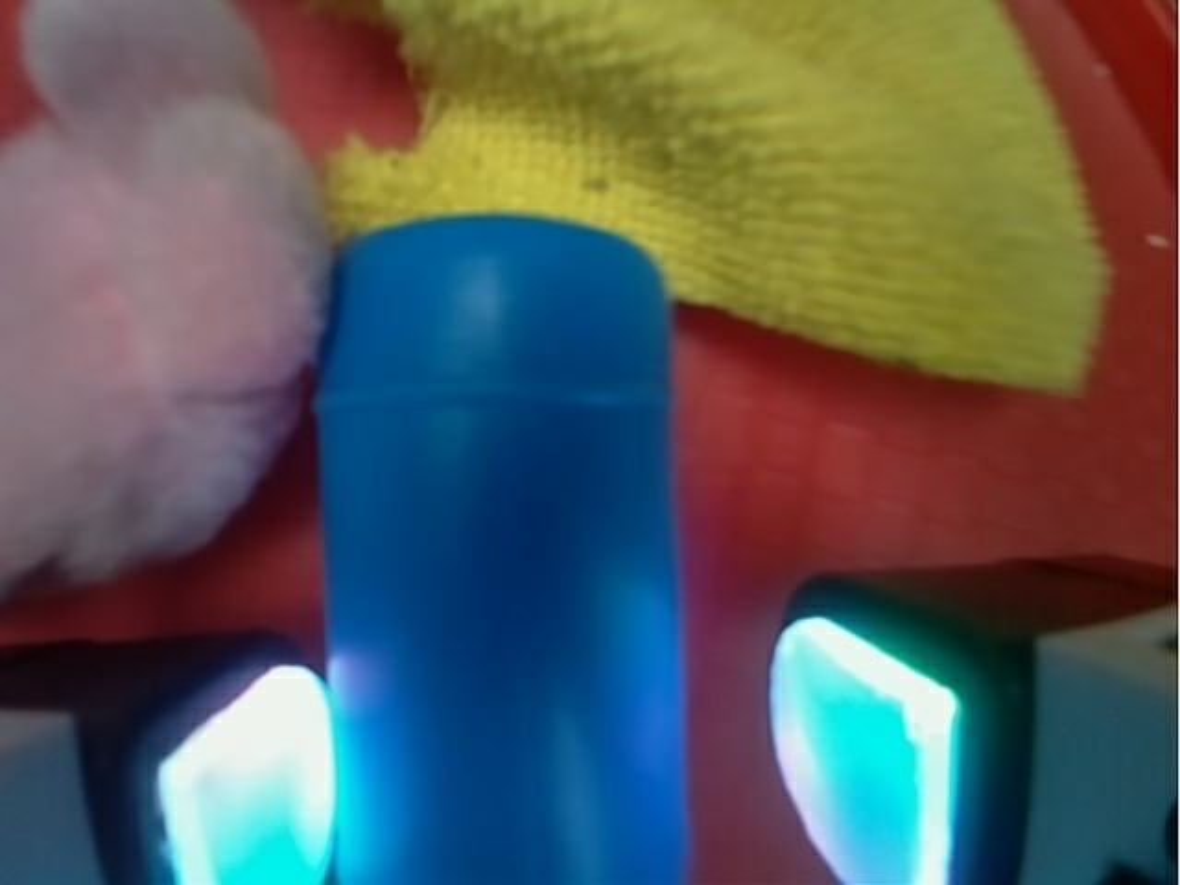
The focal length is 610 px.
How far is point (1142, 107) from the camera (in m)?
0.078
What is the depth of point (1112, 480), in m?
0.079
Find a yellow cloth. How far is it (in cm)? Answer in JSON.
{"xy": [841, 174], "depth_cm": 5.4}
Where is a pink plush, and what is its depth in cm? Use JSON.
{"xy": [166, 257], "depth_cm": 4.2}
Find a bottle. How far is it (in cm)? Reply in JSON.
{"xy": [506, 659], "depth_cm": 4.2}
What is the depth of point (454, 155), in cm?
6.0
